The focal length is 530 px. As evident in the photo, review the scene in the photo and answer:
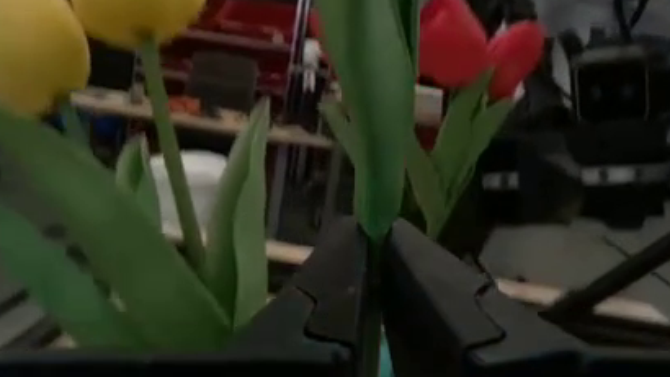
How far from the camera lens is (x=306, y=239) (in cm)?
313.7

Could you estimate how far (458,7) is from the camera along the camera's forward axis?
0.259m

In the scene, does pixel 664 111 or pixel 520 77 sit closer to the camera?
pixel 520 77

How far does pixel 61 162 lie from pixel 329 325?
0.088 metres

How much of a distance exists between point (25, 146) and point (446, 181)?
244 millimetres

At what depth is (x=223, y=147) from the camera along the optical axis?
2844 mm

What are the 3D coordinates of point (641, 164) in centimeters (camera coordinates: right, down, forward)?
(18.9, -1.5, 32.5)

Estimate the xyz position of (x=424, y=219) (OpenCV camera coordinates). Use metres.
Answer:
(0.057, 0.020, 0.341)

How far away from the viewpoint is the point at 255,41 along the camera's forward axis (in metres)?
3.443

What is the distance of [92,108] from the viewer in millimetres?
2702

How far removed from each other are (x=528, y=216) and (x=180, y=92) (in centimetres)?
322.7

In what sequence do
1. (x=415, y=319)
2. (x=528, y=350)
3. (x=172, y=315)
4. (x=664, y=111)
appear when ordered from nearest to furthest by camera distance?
(x=528, y=350)
(x=415, y=319)
(x=172, y=315)
(x=664, y=111)

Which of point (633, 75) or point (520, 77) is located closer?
point (520, 77)

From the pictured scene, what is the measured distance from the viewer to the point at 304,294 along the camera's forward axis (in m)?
0.073

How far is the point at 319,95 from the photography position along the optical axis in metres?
2.704

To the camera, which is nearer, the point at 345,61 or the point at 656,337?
the point at 345,61

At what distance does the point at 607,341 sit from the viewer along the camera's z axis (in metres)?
0.636

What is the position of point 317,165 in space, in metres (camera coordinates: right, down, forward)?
(-0.104, -0.141, 3.204)

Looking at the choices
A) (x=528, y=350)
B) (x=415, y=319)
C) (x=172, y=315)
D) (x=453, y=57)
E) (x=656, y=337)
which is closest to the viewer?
(x=528, y=350)

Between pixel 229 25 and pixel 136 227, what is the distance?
358.7cm

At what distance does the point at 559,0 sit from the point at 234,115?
10.695 ft

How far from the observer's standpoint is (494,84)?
286 mm
